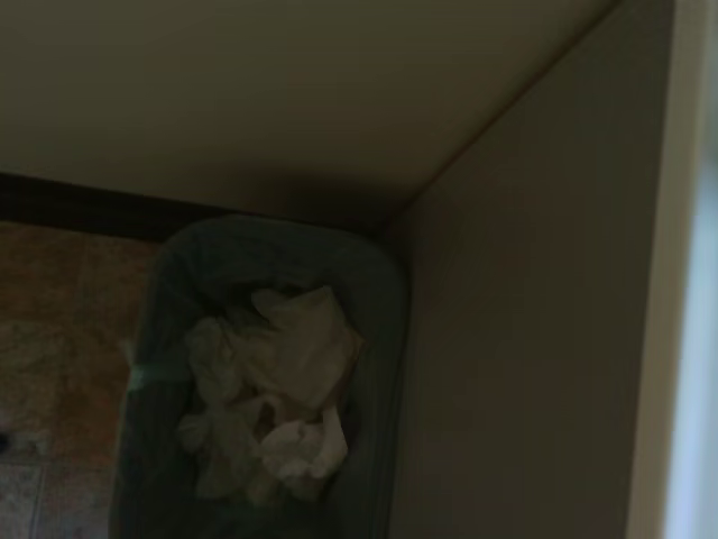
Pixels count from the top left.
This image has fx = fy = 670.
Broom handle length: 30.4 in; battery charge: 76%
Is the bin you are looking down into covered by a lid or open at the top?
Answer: The bin is open at the top.
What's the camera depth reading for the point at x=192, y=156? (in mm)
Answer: 796
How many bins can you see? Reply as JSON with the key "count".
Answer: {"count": 1}
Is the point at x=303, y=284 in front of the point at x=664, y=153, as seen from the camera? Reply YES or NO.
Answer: NO.
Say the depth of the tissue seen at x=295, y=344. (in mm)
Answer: 902
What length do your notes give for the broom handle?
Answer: 30.4 in
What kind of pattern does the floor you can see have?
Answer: The floor has a pattern of brownish, mottled tiles.
